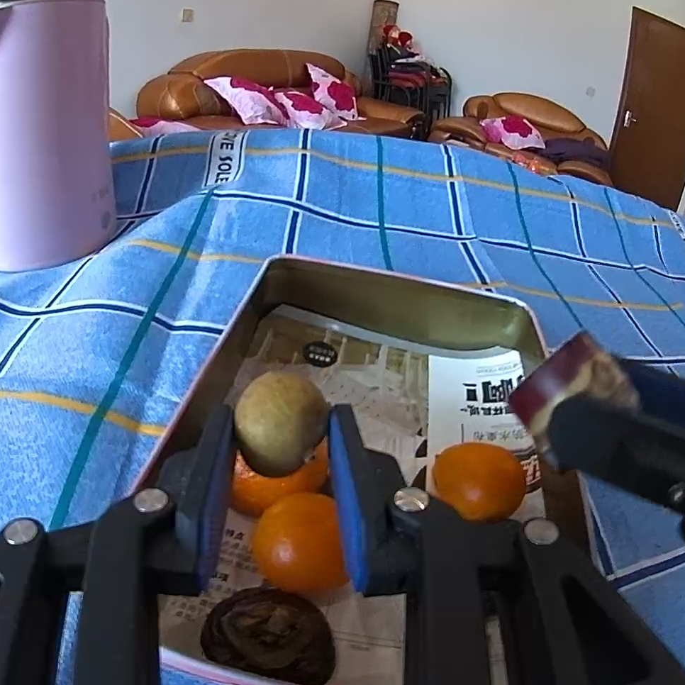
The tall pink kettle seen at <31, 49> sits 21.6 centimeters from the camera.
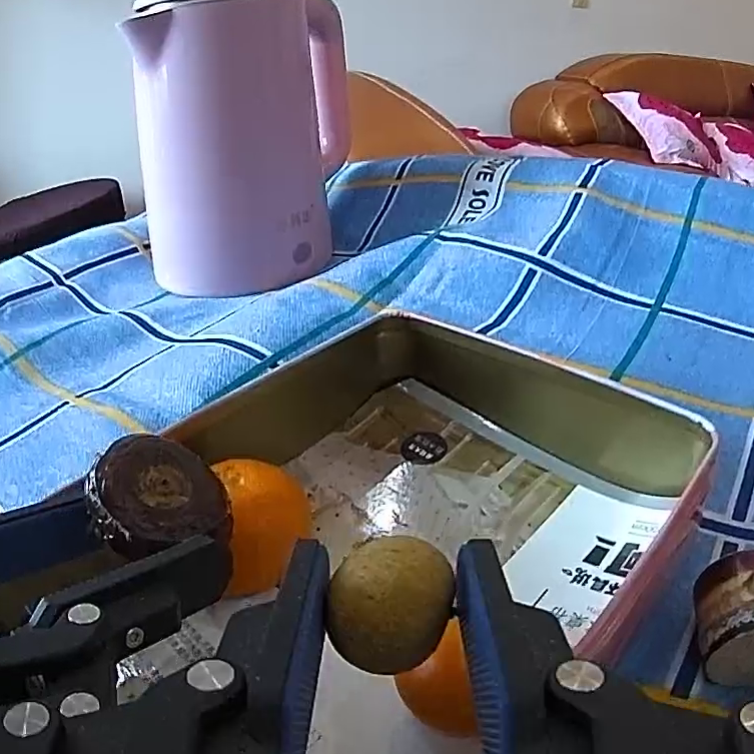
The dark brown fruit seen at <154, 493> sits 15.2 centimeters from the camera.
